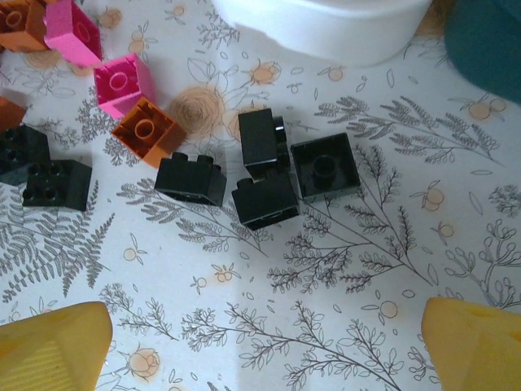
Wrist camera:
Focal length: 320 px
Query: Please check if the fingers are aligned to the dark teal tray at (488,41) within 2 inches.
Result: No
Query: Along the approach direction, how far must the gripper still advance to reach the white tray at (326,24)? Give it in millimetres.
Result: 116 millimetres ahead.
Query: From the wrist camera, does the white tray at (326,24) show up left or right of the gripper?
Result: My answer: right.
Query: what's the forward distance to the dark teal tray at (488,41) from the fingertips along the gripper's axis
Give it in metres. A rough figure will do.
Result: Roughly 0.10 metres.
